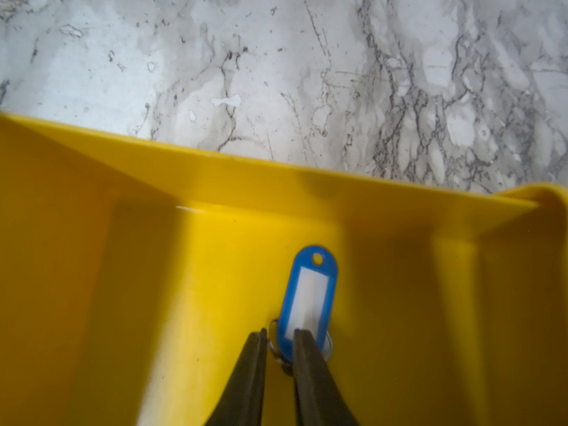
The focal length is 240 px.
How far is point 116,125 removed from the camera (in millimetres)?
114

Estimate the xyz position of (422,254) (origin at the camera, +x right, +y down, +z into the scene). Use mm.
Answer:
(72, 20, 129)

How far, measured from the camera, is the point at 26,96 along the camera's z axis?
0.352 feet

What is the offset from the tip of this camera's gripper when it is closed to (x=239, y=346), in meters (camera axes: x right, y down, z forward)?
(-0.017, 0.006, 0.011)

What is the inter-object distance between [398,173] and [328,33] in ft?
0.304

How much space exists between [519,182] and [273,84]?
0.546 ft

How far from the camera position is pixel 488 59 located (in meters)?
0.176

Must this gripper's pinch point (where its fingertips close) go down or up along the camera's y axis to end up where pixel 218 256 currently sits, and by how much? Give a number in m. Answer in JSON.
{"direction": "up", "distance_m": 0.031}

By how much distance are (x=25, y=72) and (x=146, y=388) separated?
149 millimetres

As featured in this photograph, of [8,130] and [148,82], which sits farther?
[148,82]

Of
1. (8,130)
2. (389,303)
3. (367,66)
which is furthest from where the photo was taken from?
(367,66)

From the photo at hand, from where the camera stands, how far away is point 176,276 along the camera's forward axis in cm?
10.7

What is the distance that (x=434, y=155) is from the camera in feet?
0.494

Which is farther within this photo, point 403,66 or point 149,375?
point 403,66

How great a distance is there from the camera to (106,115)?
0.114 m

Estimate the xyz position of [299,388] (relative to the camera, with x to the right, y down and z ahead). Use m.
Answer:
(0.004, 0.046, 0.067)

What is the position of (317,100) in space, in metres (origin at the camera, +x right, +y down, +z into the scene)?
(0.019, -0.061, 0.140)

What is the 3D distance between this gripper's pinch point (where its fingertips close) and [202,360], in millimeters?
35

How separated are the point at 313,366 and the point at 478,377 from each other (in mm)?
107

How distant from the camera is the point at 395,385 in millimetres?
114

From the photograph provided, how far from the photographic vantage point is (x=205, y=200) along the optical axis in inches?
4.20

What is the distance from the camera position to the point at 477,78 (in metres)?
0.170

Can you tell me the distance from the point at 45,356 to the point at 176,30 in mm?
151

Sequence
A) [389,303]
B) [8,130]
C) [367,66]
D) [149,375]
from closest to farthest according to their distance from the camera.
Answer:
1. [8,130]
2. [149,375]
3. [389,303]
4. [367,66]

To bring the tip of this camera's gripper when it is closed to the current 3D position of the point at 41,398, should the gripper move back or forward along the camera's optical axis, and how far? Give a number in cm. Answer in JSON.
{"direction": "back", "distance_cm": 1.8}

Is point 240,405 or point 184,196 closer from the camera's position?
point 240,405

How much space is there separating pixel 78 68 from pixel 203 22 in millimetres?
69
